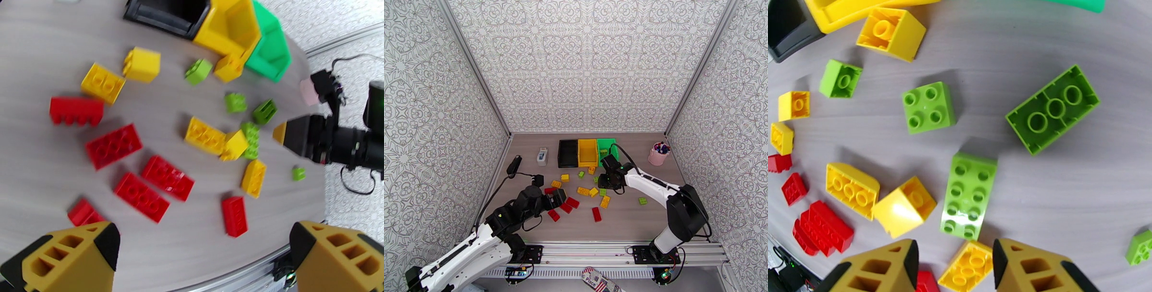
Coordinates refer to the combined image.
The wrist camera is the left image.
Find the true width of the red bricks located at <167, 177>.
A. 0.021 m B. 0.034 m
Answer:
B.
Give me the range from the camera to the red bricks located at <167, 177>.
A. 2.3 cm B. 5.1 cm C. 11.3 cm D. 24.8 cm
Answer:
D.
